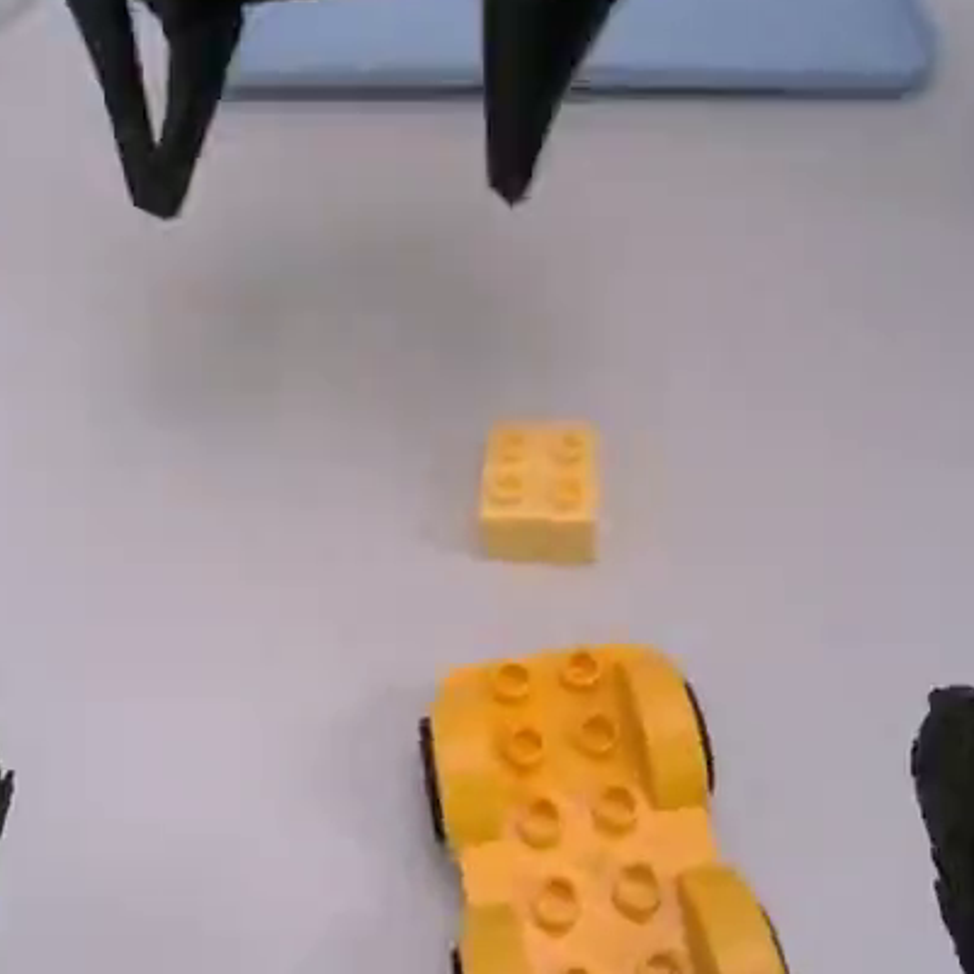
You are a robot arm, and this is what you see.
**What is the fingertip distance to the brick at [538, 494]?
Options: 7 in | 13 in**
7 in

